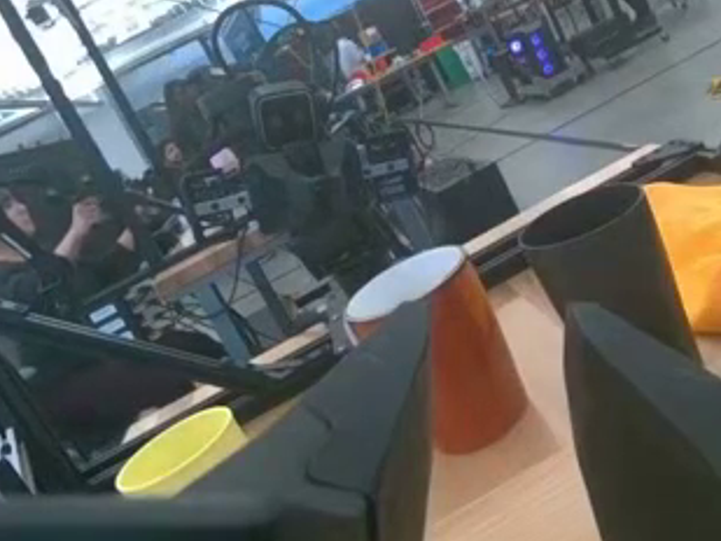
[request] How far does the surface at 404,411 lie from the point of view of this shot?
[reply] About 76mm from the camera.
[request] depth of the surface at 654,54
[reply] Depth: 3988mm.
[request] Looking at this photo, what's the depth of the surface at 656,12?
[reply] 4012mm from the camera.
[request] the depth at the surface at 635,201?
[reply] I'd say 425mm.
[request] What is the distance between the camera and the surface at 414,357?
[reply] Around 87mm.
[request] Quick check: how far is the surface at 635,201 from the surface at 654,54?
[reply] Around 4027mm.
